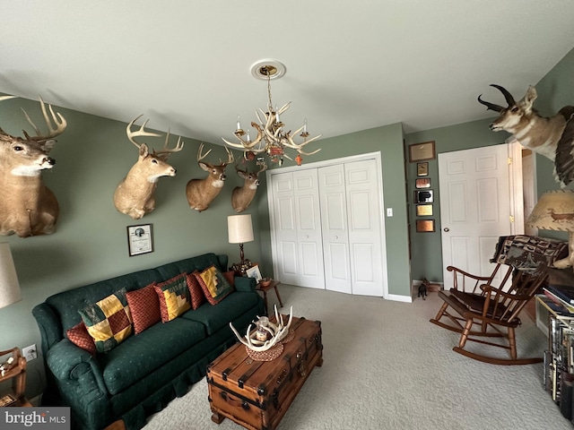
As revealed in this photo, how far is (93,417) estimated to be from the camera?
1397 mm

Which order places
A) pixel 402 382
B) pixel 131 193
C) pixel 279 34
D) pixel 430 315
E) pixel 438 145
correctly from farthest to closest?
1. pixel 438 145
2. pixel 430 315
3. pixel 131 193
4. pixel 402 382
5. pixel 279 34

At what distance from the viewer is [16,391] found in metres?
1.46

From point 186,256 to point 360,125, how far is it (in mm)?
2975

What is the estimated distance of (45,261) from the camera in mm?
1933

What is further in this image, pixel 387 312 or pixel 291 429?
pixel 387 312

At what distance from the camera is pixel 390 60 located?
5.63 ft

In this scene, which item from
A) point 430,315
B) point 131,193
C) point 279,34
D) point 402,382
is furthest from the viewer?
point 430,315

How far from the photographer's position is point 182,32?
134 cm

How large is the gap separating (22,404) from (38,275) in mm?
930

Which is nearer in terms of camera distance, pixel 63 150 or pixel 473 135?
pixel 63 150

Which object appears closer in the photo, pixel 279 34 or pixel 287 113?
pixel 279 34

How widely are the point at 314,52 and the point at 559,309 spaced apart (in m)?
2.39

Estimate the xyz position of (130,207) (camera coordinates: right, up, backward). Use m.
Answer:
(-1.65, 0.08, -2.40)

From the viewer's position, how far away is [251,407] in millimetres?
1375

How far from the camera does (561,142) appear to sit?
1654 mm

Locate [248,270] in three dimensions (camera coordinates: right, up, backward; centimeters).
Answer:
(-54, -79, -320)

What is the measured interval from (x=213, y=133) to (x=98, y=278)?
6.97 feet

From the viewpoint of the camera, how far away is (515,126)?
1835mm

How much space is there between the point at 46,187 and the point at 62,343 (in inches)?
50.2

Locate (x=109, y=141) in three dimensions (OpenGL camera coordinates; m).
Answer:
(-1.87, 0.77, -2.41)

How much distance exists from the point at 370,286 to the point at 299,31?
10.9 ft

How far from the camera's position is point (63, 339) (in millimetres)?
1717
